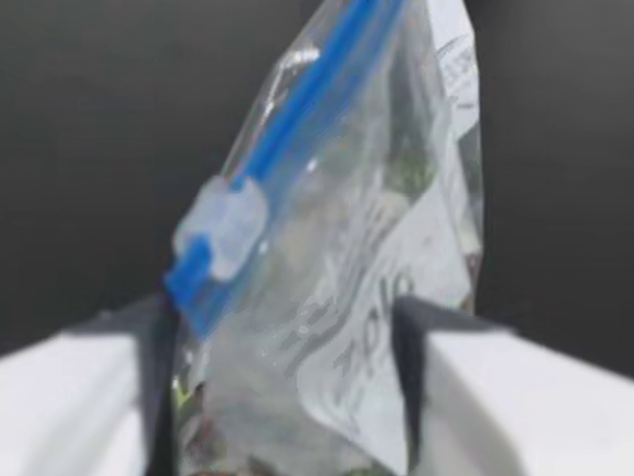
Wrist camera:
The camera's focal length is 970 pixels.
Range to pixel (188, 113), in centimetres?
Close to 37.6 cm.
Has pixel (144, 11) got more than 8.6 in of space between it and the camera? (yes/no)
Yes
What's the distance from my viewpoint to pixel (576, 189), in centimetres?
Looks like 37.5 cm.
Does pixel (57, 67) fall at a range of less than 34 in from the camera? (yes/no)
Yes
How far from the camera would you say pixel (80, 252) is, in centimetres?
The camera is 32.8 cm from pixel (80, 252).
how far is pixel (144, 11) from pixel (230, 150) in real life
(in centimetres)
About 8.9 cm, straight-line.
